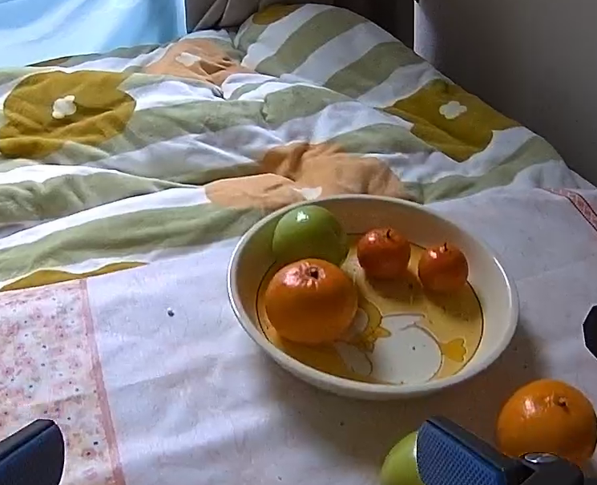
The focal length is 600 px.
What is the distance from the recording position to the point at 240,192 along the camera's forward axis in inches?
33.04

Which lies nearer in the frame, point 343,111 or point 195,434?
point 195,434

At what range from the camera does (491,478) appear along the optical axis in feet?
0.339

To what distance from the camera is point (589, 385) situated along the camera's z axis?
1.240 feet

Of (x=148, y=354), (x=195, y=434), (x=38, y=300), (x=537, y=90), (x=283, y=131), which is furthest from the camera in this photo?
(x=537, y=90)

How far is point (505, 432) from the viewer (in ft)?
1.033

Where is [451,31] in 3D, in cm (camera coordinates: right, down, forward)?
(40.1, -54.6, 144.9)

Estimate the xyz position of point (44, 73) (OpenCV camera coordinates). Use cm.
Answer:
(-48.2, -33.6, 105.3)

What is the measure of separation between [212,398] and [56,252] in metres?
0.481

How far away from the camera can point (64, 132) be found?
95.2 cm

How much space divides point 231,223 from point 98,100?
1.290 ft

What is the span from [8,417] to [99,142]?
667 mm

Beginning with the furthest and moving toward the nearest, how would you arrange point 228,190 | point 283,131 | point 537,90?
1. point 537,90
2. point 283,131
3. point 228,190

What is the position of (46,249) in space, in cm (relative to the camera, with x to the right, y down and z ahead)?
(-33.7, 0.6, 75.5)

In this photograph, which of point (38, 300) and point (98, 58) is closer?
point (38, 300)

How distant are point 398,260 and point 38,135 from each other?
766 millimetres

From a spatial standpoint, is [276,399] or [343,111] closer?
[276,399]

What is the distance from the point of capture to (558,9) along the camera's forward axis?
1097 millimetres

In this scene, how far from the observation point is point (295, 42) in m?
1.245

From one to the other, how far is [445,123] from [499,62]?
1.342 feet

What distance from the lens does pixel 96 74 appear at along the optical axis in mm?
1038

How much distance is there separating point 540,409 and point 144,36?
149.0 centimetres

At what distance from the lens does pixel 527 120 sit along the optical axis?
128.0 centimetres
